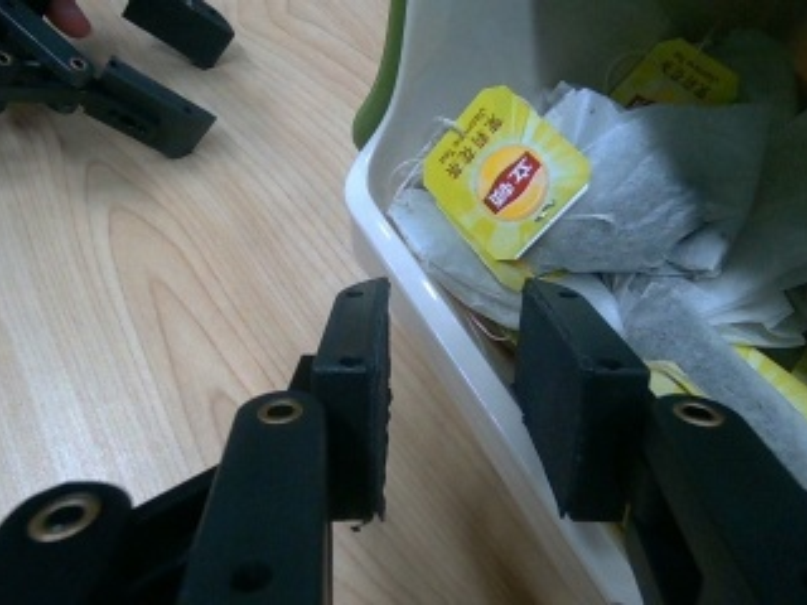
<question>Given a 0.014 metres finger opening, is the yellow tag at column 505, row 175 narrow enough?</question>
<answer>No.</answer>
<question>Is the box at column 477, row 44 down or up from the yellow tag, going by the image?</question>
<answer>Up.</answer>
